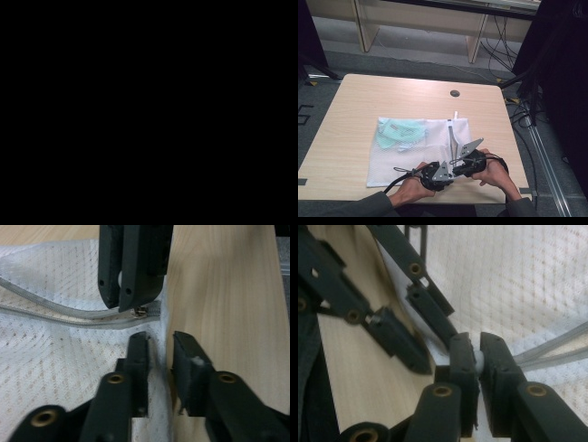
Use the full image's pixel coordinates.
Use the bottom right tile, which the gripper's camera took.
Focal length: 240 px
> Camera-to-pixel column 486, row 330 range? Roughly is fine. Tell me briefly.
0.15 meters or so.
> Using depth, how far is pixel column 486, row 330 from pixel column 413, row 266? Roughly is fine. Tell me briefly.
0.06 meters or so.
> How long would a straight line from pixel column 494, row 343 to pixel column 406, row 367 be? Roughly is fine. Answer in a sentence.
It's about 0.07 meters.
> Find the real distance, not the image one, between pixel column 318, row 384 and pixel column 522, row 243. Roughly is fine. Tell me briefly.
Around 0.19 meters, point to point.
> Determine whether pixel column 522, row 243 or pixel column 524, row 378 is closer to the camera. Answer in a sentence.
That's pixel column 524, row 378.
